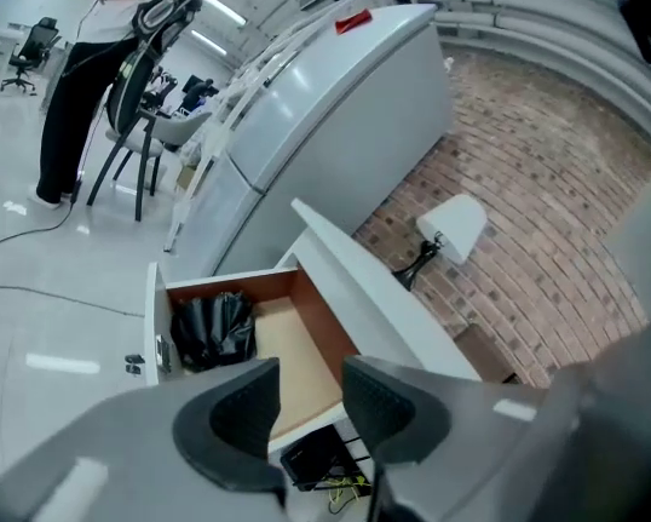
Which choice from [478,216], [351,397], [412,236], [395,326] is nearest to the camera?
[351,397]

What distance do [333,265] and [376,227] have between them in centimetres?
64.9

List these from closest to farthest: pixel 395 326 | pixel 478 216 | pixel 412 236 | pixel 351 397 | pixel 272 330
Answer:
pixel 351 397 < pixel 395 326 < pixel 272 330 < pixel 478 216 < pixel 412 236

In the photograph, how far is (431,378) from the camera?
2.54 inches

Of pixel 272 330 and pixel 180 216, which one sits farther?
pixel 180 216

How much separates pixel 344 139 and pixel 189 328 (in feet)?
1.93

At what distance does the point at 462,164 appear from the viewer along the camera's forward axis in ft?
2.28

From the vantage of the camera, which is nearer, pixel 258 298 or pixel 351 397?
pixel 351 397

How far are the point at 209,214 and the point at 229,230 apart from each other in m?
0.19

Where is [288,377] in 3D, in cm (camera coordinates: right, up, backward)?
(-6.9, -22.3, -30.8)

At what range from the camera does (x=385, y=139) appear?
1.821 feet

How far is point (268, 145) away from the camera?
1.440 ft

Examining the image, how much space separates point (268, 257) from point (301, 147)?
1.270 ft

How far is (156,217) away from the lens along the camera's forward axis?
1011mm

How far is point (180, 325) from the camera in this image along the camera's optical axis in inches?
9.40

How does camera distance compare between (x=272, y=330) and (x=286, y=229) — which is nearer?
(x=272, y=330)

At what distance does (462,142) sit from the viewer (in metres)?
0.70

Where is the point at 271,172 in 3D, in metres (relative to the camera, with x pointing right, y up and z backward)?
(-0.138, 0.232, -0.440)

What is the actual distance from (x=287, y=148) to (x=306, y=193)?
15.5cm

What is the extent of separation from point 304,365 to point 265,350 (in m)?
0.08

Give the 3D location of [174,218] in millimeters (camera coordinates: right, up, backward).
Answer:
(-876, 259, -866)

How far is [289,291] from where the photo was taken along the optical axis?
1.452 feet

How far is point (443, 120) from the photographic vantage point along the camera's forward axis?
61.9 cm
